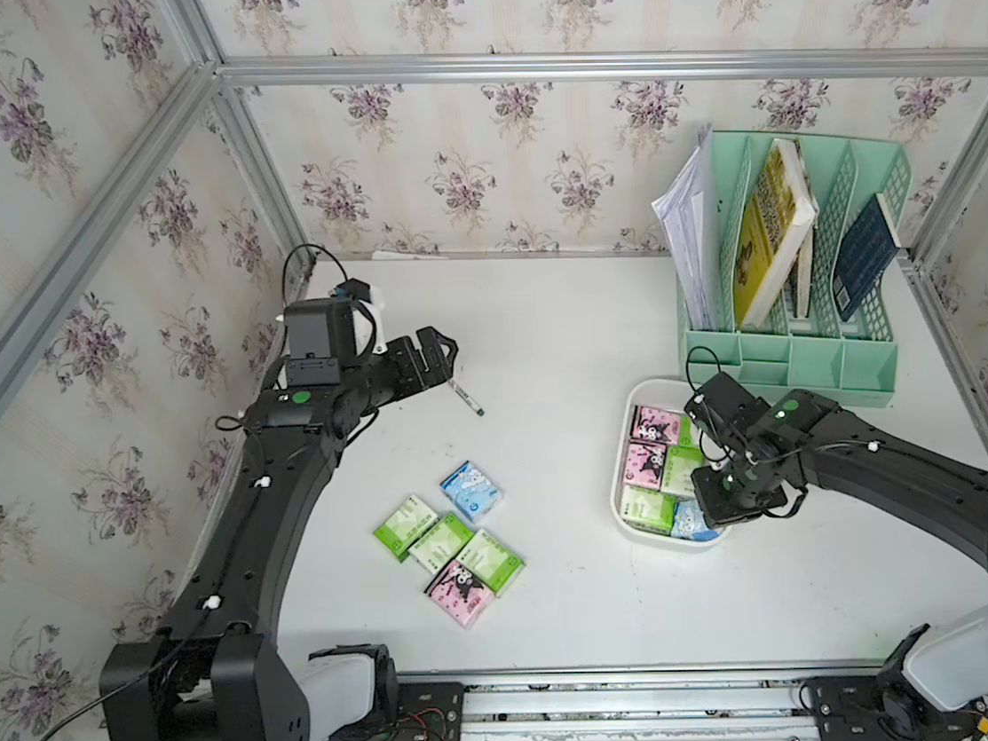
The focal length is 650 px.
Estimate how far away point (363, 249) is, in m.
1.255
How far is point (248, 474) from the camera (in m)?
0.507
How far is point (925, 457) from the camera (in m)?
0.528
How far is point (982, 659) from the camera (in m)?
0.546
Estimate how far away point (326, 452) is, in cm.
55.0
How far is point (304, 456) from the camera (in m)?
0.524
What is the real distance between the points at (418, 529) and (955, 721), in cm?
68.5
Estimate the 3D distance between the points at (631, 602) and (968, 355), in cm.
74.6
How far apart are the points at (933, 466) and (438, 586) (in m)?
0.603
